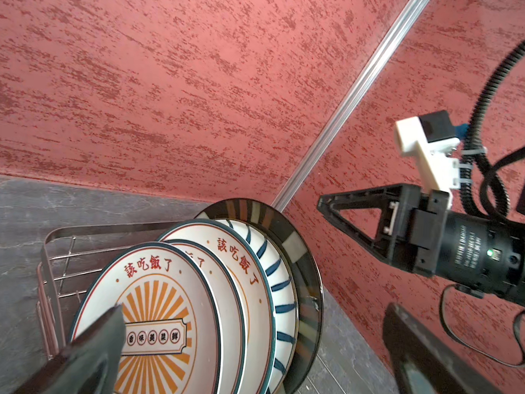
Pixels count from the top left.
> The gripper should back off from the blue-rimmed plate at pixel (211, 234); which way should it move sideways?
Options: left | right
right
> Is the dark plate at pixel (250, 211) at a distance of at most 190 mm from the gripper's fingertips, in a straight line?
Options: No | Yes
No
